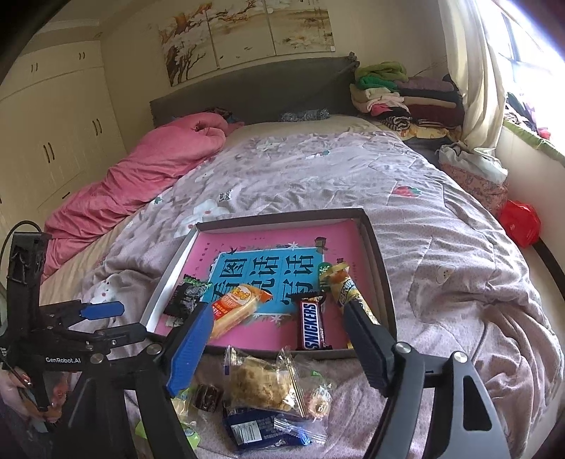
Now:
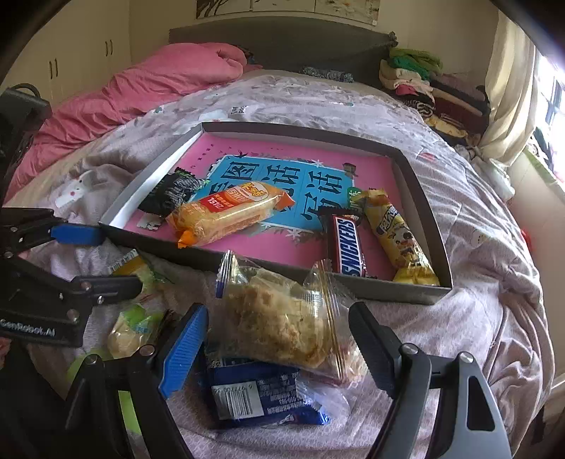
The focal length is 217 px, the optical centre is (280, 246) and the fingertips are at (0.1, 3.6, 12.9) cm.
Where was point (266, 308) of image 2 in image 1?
[251, 379]
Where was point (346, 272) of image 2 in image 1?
[308, 346]
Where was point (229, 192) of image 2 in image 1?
[224, 299]
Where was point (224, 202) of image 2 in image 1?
[221, 309]
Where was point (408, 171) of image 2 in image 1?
[370, 232]
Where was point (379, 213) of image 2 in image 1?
[338, 289]
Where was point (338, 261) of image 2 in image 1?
[302, 339]
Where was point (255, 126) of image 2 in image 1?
[239, 220]
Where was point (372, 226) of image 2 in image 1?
[335, 299]
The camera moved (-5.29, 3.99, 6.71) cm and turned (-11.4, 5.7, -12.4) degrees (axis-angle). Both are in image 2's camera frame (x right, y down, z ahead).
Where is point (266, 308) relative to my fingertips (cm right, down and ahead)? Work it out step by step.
Match in image 1: (251, 379)
Lens distortion: too large to triangulate
Depth ≈ 10.1 cm
Right of the camera = (x - centre x) * depth / focal length = (266 - 280) * 10.1 / 217 = -0.7 cm
Down from the camera = (y - centre y) * depth / focal length = (308 - 246) * 10.1 / 217 = 2.9 cm
Offset = (right, down, depth) - fingertips = (-0.7, 2.9, 10.1) - (0.1, 3.6, 12.9) = (-0.8, -0.7, -2.8) cm
Between the fingers? maybe
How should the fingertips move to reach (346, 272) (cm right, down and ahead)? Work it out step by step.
Match in image 1: (308, 346)
Lens distortion: small
Corrected for the turn = (308, 346) rotated by (11.4, -5.7, 12.4) degrees = (269, 299)
Parallax in x = 269 - 346 = -77 px
Pixels from centre = 269 - 280 = -11 px
Depth = (focal length * move right - pixels from centre * move ahead) / parallax = (217 * (-5.29) - (-11) * 6.71) / (-77) = (-1147.93 - (-73.81)) / (-77) = -1074.12 / (-77) = 13.9 cm
Right of the camera = (x - centre x) * depth / focal length = (346 - 280) * 13.9 / 217 = 4.2 cm
Down from the camera = (y - centre y) * depth / focal length = (272 - 246) * 13.9 / 217 = 1.7 cm
Offset = (right, down, depth) - fingertips = (4.2, 1.7, 13.9) - (0.1, 3.6, 12.9) = (4.1, -1.9, 1.0) cm
Between the fingers? no
